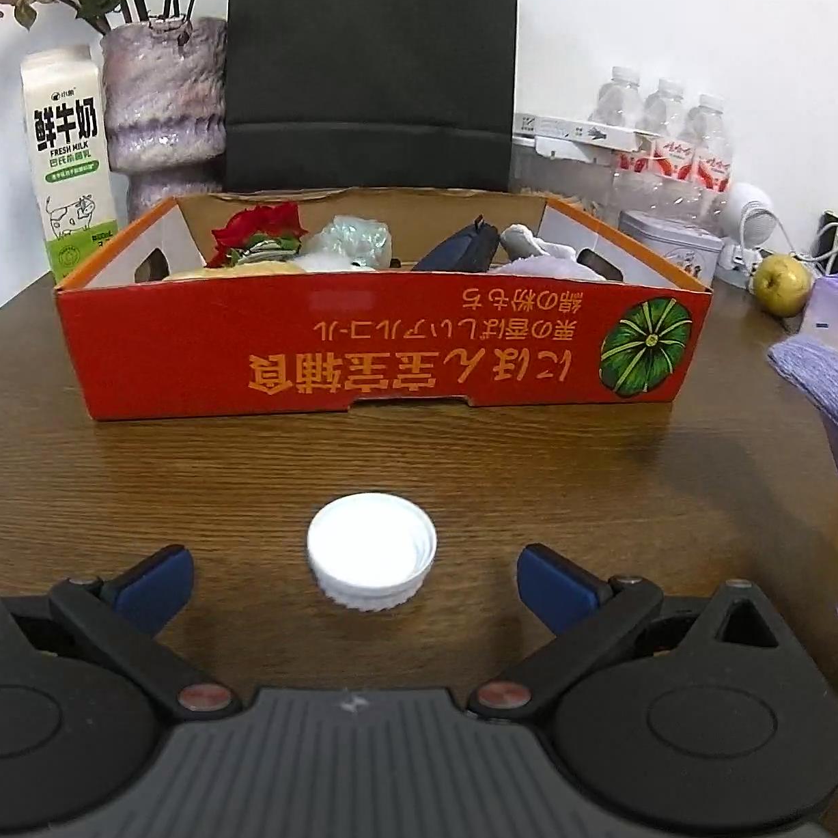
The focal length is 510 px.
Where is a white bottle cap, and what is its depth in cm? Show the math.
Location: (371, 561)
Edges: (306, 552), (436, 552)
Span in pixels = 436 - 306 = 130 px
Physical span ≈ 4.0 cm
Depth = focal length * physical span / span in pixels = 510 * 4.0 / 130 = 15.7 cm
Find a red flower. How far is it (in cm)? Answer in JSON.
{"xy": [263, 228], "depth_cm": 25.5}
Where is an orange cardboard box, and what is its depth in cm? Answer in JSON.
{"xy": [291, 351], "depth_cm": 21.6}
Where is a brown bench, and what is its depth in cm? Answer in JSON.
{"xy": [18, 487], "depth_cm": 19.3}
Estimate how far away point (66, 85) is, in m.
0.32
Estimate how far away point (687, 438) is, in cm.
22.6
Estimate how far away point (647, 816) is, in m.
0.03
